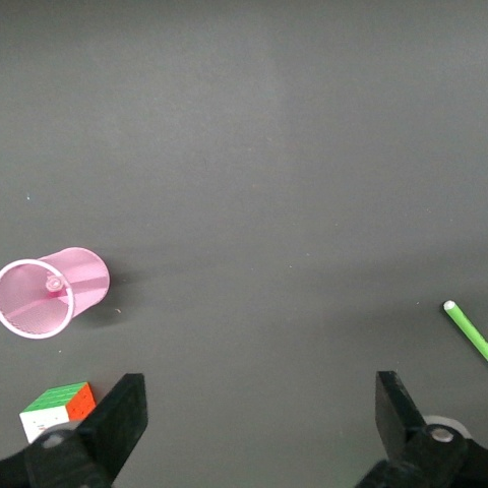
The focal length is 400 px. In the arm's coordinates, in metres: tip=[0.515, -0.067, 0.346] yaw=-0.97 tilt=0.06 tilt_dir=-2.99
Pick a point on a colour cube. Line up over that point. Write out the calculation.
Colour cube: at (58, 407)
Where the gripper would land: (286, 258)
Error right in the picture ≈ -0.284 m
Error up in the picture ≈ -0.174 m
Picture right, in the arm's axes = (cos(yaw), sin(yaw)) = (cos(-0.97), sin(-0.97)) = (0.565, -0.825)
Picture up, in the arm's axes = (-sin(yaw), cos(yaw)) = (0.825, 0.565)
Move = error right × picture right + error up × picture up = -0.284 × (0.565, -0.825) + (-0.174) × (0.825, 0.565) = (-0.304, 0.136) m
Goal = tip + move = (0.515, -0.067) + (-0.304, 0.136) = (0.211, 0.069) m
Distance to move = √((-0.304)² + 0.136²) = 0.333 m
Lined up already (within 0.02 m)? 0.333 ≥ 0.02, so no
